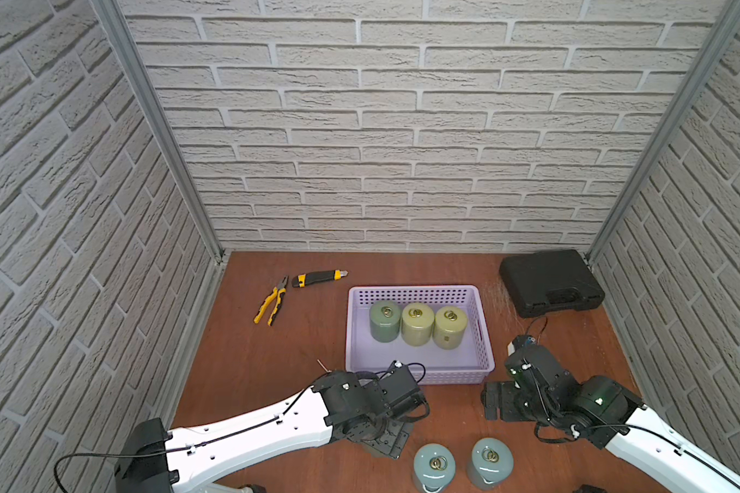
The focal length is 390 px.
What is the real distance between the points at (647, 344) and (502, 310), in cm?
36.8
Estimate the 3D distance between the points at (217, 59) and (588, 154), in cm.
90.4
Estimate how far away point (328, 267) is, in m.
1.191
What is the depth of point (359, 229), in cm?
120.5
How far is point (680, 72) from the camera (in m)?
0.853
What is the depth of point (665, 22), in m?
0.781
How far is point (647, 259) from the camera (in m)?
1.018
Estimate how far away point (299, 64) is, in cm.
84.1
